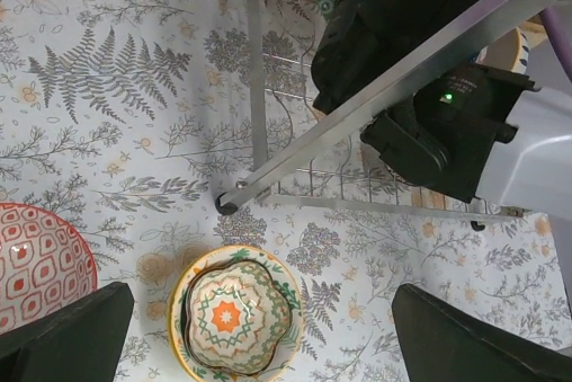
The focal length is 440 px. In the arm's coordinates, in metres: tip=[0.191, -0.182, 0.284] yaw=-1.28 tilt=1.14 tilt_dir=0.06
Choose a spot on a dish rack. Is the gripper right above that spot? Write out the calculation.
Dish rack: pixel (350, 183)
Where the gripper would land: (126, 310)
Gap right in the image ≈ 0.253 m
Gap up in the image ≈ 0.159 m
Image right, in the arm's axes = (cos(yaw), sin(yaw)) = (cos(-1.28), sin(-1.28)) = (0.287, -0.958)
Image up, in the arm's axes = (-sin(yaw), cos(yaw)) = (0.958, 0.287)
Move = gap right · image right + gap up · image up = 0.253 · (0.287, -0.958) + 0.159 · (0.958, 0.287) = (0.225, -0.197) m
New position = tip + move = (0.191, -0.182) + (0.225, -0.197) = (0.416, -0.379) m
Distance to move = √(0.225² + (-0.197)²) = 0.299 m
Lined up (within 0.02 m)? 0.299 ≥ 0.02, so no
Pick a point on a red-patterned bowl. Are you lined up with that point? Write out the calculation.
Red-patterned bowl: pixel (2, 264)
Where the gripper would land: (126, 310)
Gap right in the image ≈ -0.099 m
Gap up in the image ≈ 0.034 m
Image right, in the arm's axes = (cos(yaw), sin(yaw)) = (cos(-1.28), sin(-1.28)) = (0.287, -0.958)
Image up, in the arm's axes = (-sin(yaw), cos(yaw)) = (0.958, 0.287)
Move = gap right · image right + gap up · image up = -0.099 · (0.287, -0.958) + 0.034 · (0.958, 0.287) = (0.004, 0.105) m
New position = tip + move = (0.191, -0.182) + (0.004, 0.105) = (0.195, -0.077) m
Distance to move = √(0.004² + 0.105²) = 0.105 m
Lined up (within 0.02 m)? 0.105 ≥ 0.02, so no
